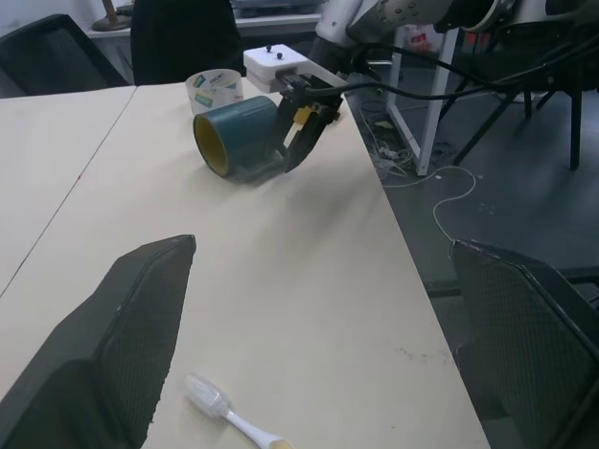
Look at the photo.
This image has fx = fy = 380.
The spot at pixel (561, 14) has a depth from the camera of 31.2cm.
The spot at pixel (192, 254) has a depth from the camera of 10.1cm.
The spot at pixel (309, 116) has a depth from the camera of 40.4cm.
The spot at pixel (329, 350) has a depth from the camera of 30.3cm.
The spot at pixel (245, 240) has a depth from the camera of 41.1cm.
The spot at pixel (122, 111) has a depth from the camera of 71.9cm.
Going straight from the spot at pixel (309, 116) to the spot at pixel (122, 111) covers 48.0cm.
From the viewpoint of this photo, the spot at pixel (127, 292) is 6.6cm away.
